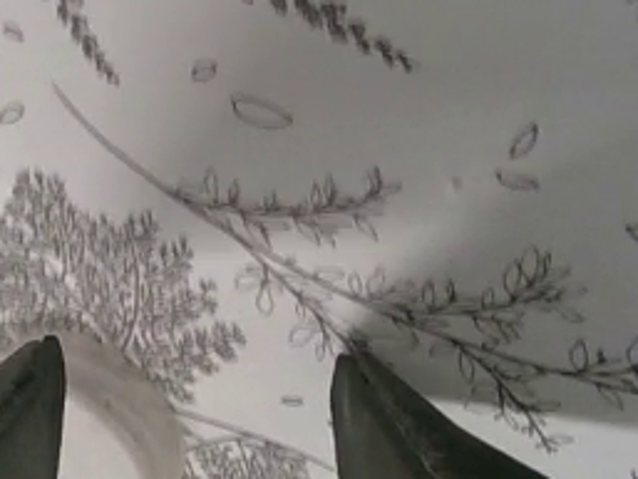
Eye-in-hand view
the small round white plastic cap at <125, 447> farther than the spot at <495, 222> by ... 6.4 cm.
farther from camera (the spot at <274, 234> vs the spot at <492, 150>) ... The spot at <274, 234>.
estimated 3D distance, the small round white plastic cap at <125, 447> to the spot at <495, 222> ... 9.8 cm.
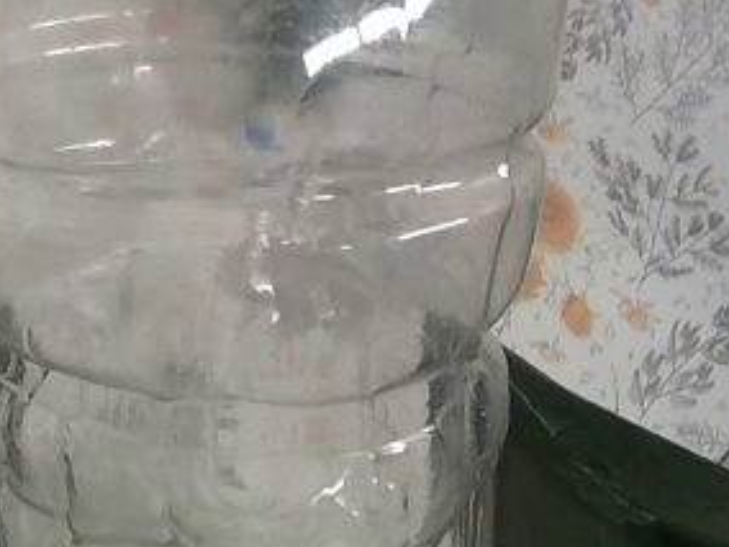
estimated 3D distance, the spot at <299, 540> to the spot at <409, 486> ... 1.2 cm.
